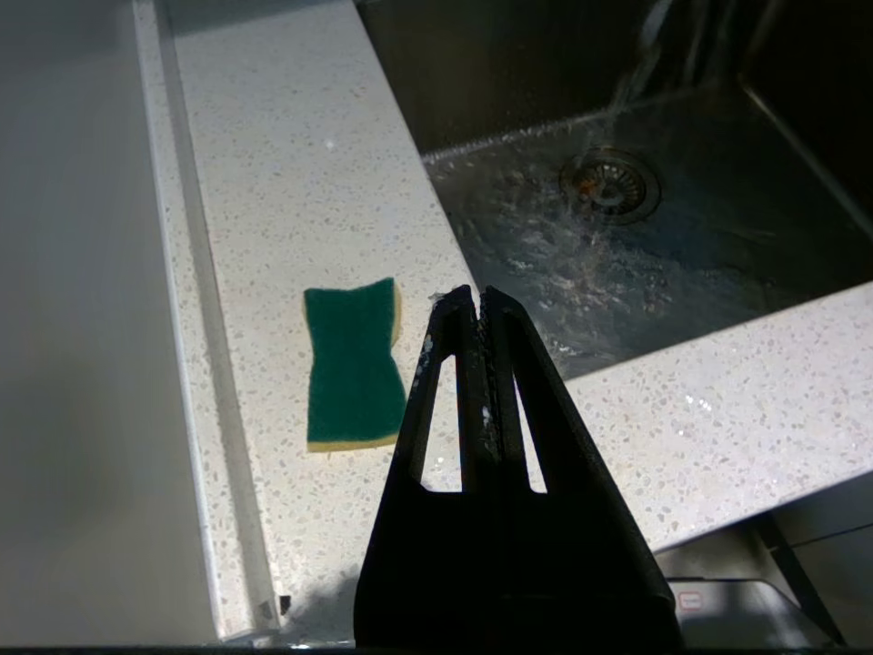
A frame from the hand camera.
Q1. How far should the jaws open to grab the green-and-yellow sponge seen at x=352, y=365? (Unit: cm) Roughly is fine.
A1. That'd be about 5 centimeters.

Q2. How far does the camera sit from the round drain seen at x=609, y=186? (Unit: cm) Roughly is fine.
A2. That's 70 centimeters.

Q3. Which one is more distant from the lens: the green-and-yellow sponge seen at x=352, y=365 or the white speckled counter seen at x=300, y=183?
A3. The white speckled counter, it's more distant.

